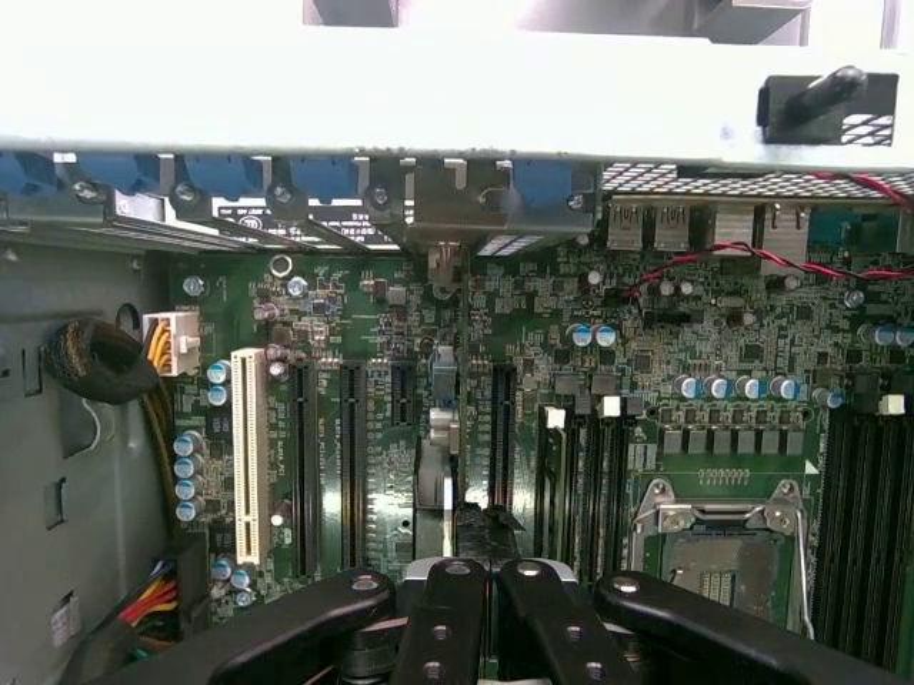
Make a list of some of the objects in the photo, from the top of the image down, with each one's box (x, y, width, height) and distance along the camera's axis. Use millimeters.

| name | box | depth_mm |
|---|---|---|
| blue slot bracket | [288, 157, 70, 47] | 104 |
| green motherboard | [171, 235, 743, 399] | 234 |
| white power connector | [143, 311, 57, 66] | 209 |
| black cable bundle | [44, 318, 133, 217] | 171 |
| white expansion slot | [230, 348, 40, 216] | 218 |
| blue capacitor | [206, 360, 25, 25] | 223 |
| black memory slot | [340, 361, 27, 207] | 230 |
| black memory slot | [390, 361, 26, 66] | 227 |
| black memory slot | [291, 362, 32, 213] | 234 |
| black memory slot | [488, 364, 29, 145] | 228 |
| blue capacitor | [207, 385, 23, 22] | 224 |
| black memory slot | [533, 407, 28, 151] | 234 |
| black memory slot | [813, 408, 101, 261] | 240 |
| black memory slot | [591, 414, 40, 164] | 233 |
| blue capacitor | [173, 431, 33, 26] | 225 |
| blue capacitor | [173, 454, 30, 24] | 226 |
| blue capacitor | [174, 475, 29, 26] | 226 |
| blue capacitor | [176, 497, 30, 25] | 227 |
| blue capacitor | [211, 555, 23, 27] | 231 |

